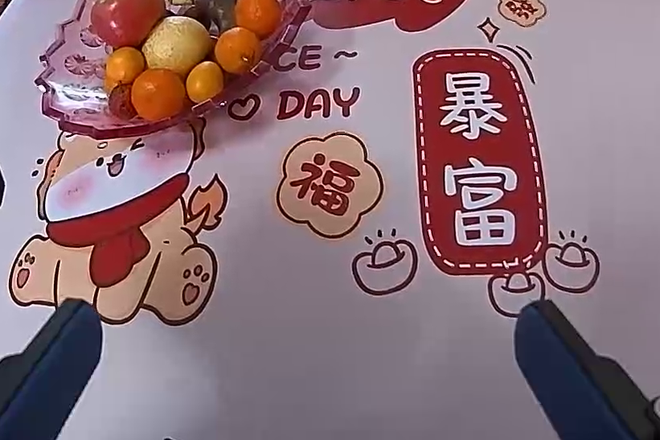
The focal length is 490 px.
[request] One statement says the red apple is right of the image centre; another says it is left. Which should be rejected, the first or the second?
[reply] The first
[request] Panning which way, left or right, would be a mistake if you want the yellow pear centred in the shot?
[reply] Right
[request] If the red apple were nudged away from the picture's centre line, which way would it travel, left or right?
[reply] Left
